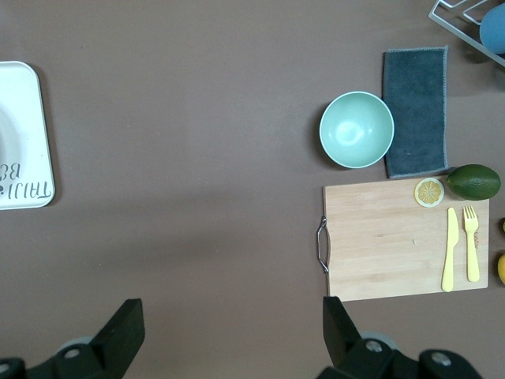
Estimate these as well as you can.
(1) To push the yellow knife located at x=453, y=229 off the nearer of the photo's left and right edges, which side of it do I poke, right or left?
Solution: left
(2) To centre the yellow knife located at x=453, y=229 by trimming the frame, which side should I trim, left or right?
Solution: left
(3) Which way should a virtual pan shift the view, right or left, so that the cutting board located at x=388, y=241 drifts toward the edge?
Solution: left
